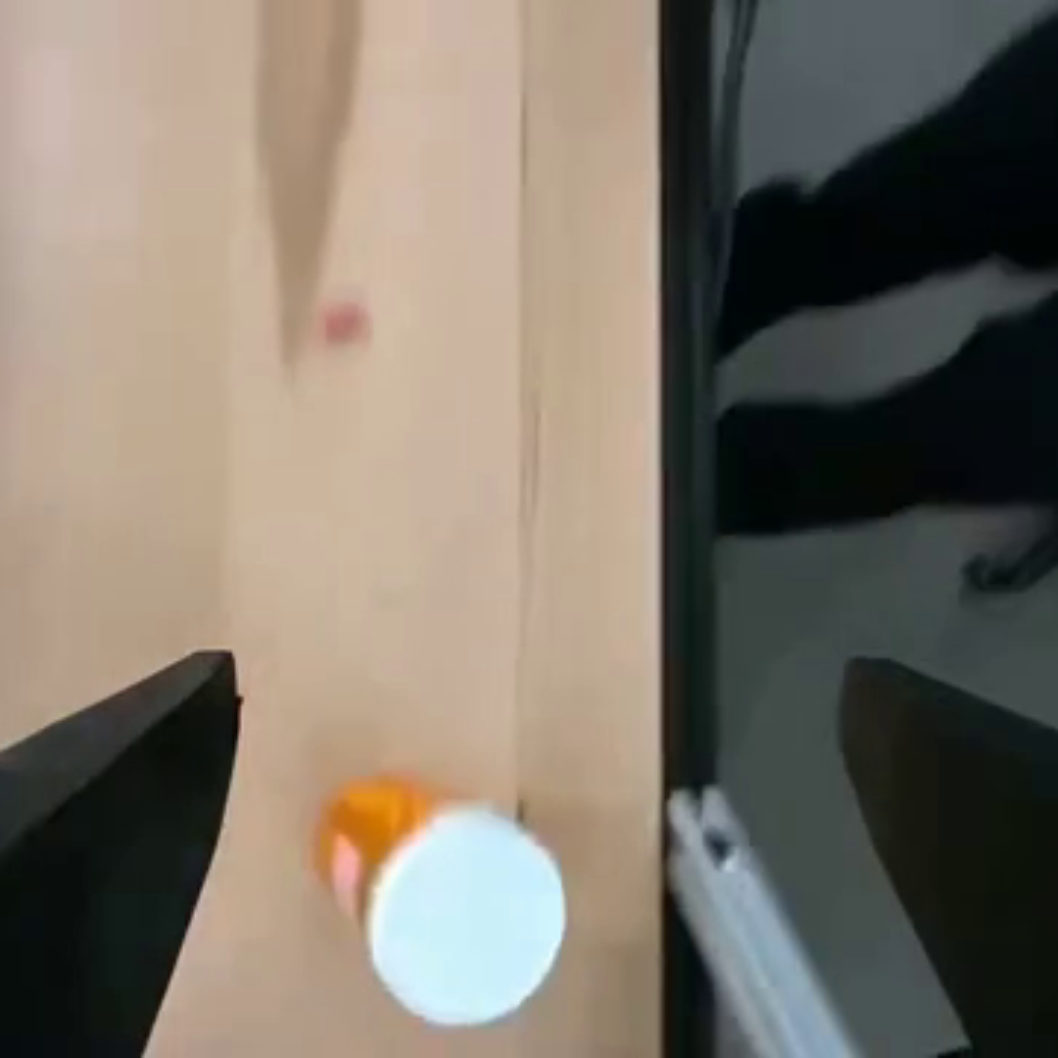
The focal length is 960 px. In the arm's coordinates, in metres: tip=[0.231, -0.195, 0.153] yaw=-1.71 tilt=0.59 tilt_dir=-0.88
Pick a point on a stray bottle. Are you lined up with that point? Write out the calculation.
Stray bottle: at (442, 900)
Where the gripper would land: (253, 646)
Gap right in the picture ≈ 0.034 m
Gap up in the picture ≈ -0.059 m
Picture right, in the arm's axes = (cos(yaw), sin(yaw)) = (cos(-1.71), sin(-1.71)) = (-0.139, -0.990)
Picture up, in the arm's axes = (-sin(yaw), cos(yaw)) = (0.990, -0.139)
Move = gap right × picture right + gap up × picture up = 0.034 × (-0.139, -0.990) + (-0.059) × (0.990, -0.139) = (-0.063, -0.025) m
New position = tip + move = (0.231, -0.195) + (-0.063, -0.025) = (0.168, -0.220) m
Distance to move = √((-0.063)² + (-0.025)²) = 0.068 m
Lined up (within 0.02 m)? 0.068 ≥ 0.02, so no
